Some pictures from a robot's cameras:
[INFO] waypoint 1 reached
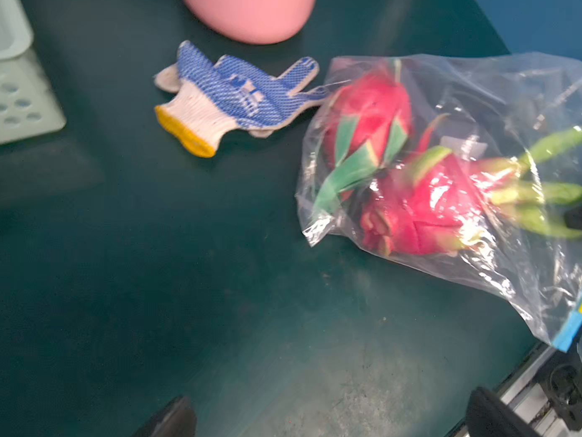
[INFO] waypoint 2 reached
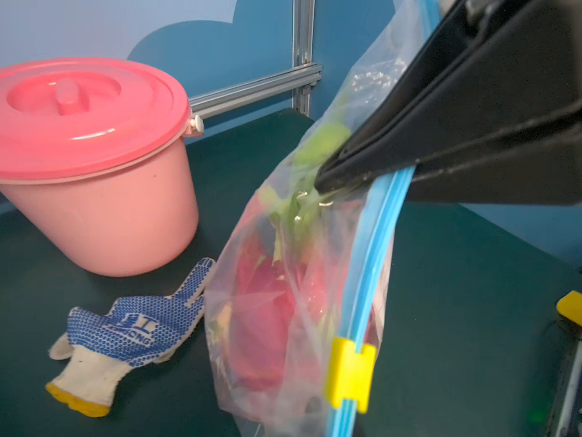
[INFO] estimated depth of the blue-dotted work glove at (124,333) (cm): 31.3
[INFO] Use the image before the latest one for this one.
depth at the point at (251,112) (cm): 30.9
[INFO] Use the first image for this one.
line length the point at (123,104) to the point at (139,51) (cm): 6.5
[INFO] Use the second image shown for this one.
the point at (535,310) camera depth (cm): 35.2
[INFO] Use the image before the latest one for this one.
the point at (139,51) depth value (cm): 33.3
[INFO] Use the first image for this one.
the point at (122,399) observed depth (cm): 22.7
